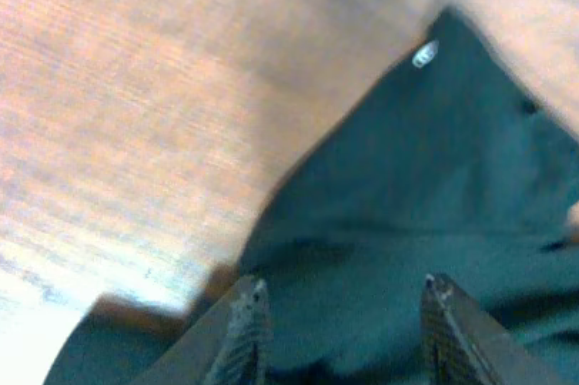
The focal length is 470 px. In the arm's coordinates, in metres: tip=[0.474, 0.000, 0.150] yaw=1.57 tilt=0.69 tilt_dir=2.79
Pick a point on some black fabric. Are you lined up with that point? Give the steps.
Black fabric: at (435, 190)
Where the gripper would land if it went straight down: (262, 252)
Gap right in the picture ≈ 0.097 m
Gap up in the picture ≈ 0.035 m
Picture right, in the arm's axes = (cos(yaw), sin(yaw)) = (cos(1.57), sin(1.57)) = (0.001, 1.000)
Picture up, in the arm's axes = (-sin(yaw), cos(yaw)) = (-1.000, 0.001)
Move = gap right · picture right + gap up · picture up = 0.097 · (0.001, 1.000) + 0.035 · (-1.000, 0.001) = (-0.035, 0.097) m
New position = tip + move = (0.474, 0.000) + (-0.035, 0.097) = (0.439, 0.097) m
Distance to move = √((-0.035)² + 0.097²) = 0.103 m
Lined up (within 0.02 m)? 0.103 ≥ 0.02, so no
